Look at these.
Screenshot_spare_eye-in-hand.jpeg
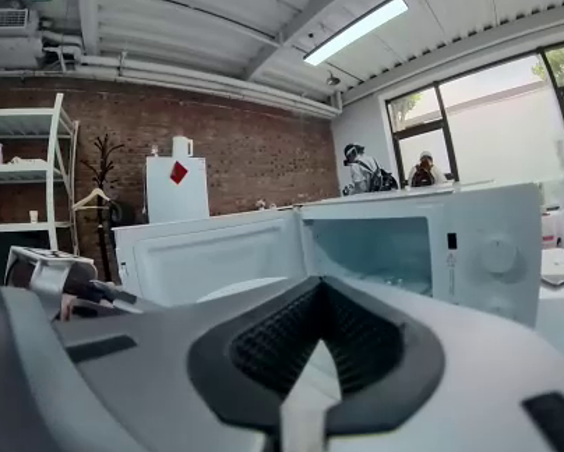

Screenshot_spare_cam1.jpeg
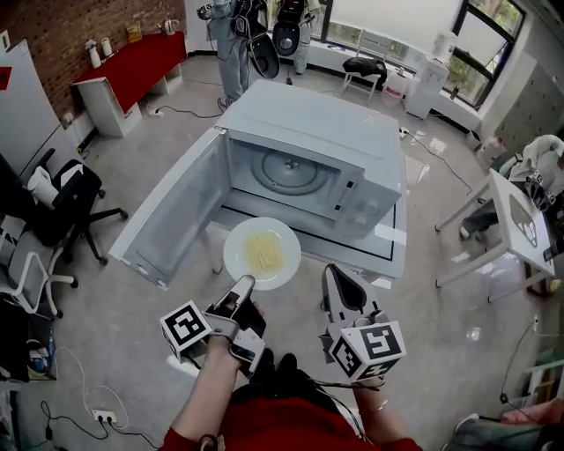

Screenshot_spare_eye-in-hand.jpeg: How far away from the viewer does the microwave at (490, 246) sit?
0.15 meters
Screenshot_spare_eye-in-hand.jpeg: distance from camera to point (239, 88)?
2.16 meters
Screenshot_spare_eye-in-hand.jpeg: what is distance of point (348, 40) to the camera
1.33 meters
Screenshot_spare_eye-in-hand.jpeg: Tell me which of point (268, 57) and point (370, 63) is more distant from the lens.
point (370, 63)
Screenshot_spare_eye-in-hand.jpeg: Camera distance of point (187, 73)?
1.76 meters
